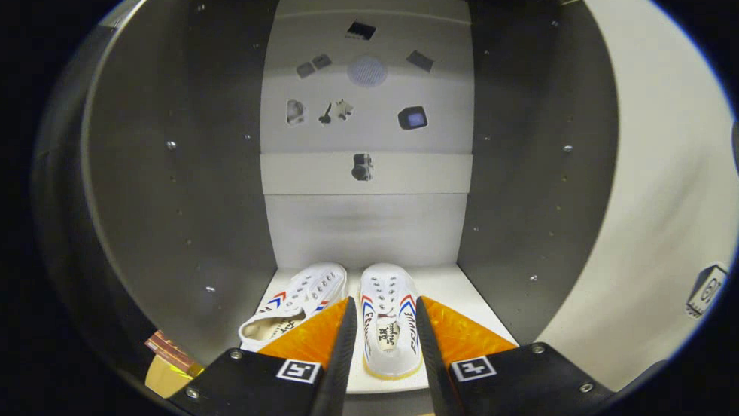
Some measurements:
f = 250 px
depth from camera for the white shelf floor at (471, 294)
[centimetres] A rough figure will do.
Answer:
36
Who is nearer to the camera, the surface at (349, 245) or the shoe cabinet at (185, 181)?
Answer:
shoe cabinet at (185, 181)
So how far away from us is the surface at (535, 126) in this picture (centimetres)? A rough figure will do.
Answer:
22
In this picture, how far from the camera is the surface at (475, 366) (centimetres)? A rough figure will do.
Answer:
6
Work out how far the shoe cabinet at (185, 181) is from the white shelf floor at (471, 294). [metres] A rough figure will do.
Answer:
0.43
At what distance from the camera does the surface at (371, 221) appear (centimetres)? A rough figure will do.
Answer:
42
